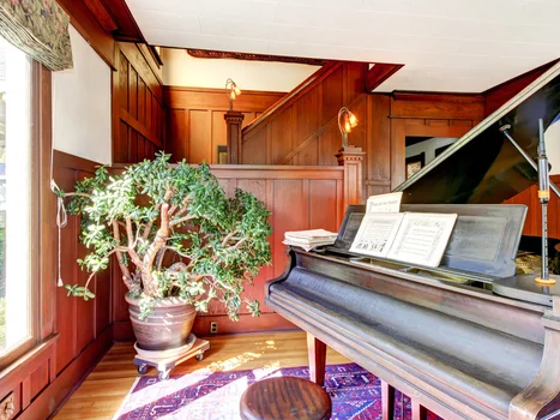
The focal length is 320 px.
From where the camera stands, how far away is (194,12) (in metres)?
2.33

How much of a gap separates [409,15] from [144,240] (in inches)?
96.2

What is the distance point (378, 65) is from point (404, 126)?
0.98 m

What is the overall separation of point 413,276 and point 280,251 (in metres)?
1.91

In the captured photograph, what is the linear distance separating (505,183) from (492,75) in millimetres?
2237

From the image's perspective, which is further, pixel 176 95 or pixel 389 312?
pixel 176 95

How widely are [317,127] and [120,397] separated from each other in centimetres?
355

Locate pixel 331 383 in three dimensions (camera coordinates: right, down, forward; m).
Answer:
(0.34, 1.15, 2.11)

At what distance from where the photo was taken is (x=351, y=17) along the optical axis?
92.6 inches

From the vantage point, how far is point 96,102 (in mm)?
2434

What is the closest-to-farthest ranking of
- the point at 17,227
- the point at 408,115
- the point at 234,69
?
the point at 17,227
the point at 408,115
the point at 234,69

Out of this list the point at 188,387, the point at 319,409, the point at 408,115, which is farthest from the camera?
the point at 408,115

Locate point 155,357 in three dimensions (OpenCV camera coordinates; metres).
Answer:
(-0.85, 1.01, 2.19)

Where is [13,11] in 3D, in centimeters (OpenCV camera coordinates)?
(-113, -85, 137)

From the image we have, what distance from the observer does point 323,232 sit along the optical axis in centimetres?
203

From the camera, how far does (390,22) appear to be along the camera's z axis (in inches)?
94.9

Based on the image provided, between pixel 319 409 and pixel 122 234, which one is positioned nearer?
pixel 319 409

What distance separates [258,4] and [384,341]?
2.24 meters

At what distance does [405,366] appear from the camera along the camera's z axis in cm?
98

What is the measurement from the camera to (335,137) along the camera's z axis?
4.31 meters

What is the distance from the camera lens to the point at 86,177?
7.54ft

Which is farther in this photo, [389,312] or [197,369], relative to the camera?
[197,369]

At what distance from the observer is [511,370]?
0.84 metres
